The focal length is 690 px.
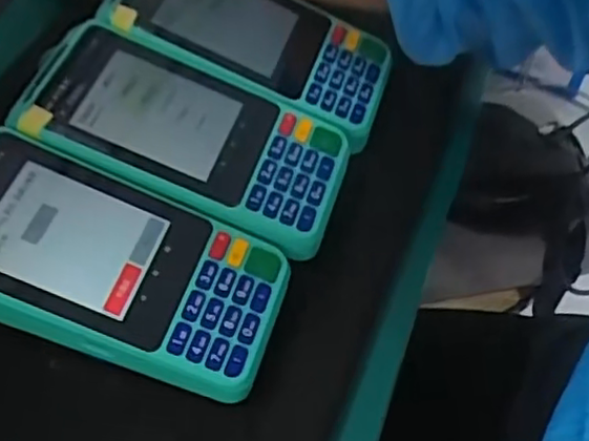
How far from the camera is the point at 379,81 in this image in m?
0.386

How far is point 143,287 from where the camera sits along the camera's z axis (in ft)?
0.951

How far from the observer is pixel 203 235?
311 millimetres

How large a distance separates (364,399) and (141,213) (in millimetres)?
129

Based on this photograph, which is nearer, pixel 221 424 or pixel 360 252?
pixel 221 424

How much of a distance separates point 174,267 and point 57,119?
0.279 ft

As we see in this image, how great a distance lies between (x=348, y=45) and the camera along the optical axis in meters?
0.389

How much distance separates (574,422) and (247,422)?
13.7 cm

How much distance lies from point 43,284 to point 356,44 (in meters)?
0.214

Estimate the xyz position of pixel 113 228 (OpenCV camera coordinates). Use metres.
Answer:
(-0.077, 0.004, 0.299)

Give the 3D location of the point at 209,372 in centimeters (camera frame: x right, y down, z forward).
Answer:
(-3.4, 6.2, 27.7)

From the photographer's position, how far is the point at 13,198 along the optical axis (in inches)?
11.49

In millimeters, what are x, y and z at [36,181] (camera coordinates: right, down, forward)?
(-110, -16, 298)

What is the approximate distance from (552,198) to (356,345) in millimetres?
401

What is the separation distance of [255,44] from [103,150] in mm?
113

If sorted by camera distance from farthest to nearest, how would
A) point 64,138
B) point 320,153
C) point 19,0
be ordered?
point 19,0 > point 320,153 > point 64,138

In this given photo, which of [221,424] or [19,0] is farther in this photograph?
[19,0]

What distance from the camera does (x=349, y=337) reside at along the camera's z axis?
1.062 ft

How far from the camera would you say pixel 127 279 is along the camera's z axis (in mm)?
288

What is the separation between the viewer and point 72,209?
29.7 cm

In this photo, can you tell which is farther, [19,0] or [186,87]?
[19,0]

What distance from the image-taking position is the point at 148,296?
0.945 ft

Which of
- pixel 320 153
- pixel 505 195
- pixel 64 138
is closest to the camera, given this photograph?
pixel 64 138
